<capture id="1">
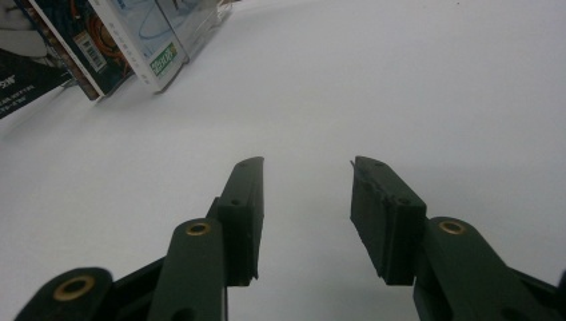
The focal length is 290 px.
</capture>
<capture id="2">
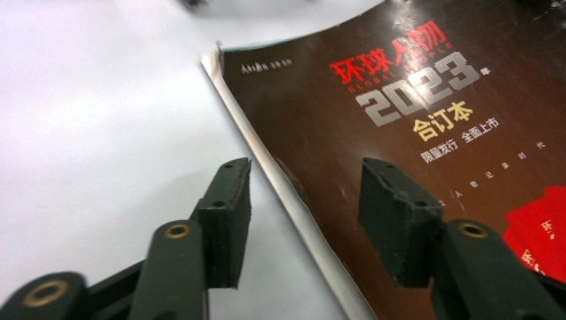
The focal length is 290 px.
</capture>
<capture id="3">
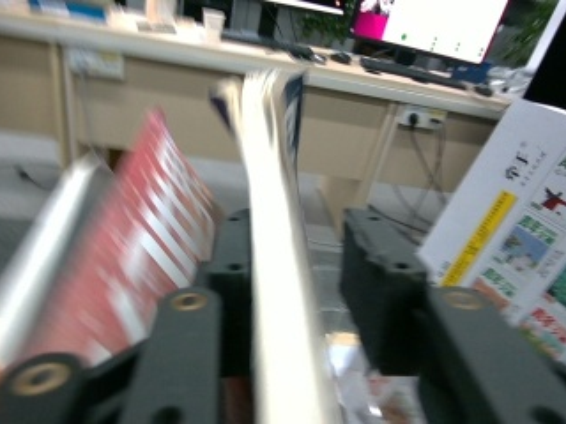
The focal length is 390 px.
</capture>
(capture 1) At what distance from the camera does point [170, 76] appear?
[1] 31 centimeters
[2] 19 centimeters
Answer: 1
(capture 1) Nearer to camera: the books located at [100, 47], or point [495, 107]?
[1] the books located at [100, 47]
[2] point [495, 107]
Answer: 2
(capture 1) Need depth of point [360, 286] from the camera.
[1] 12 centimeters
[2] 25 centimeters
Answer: 1
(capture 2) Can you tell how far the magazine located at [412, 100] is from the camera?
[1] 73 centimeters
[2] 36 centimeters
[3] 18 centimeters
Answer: 3
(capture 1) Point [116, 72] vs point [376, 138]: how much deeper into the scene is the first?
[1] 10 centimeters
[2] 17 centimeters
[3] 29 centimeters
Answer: 2
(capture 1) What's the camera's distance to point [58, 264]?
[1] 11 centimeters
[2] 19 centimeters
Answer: 2
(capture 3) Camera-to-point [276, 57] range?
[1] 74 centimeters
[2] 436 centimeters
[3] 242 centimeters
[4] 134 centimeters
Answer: 4
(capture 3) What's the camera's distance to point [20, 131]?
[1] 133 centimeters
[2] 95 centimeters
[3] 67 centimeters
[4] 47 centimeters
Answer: 1
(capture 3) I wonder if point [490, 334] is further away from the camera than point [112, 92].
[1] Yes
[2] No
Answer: 2
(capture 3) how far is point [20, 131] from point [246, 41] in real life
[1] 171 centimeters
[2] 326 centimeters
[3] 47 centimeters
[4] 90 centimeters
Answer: 4
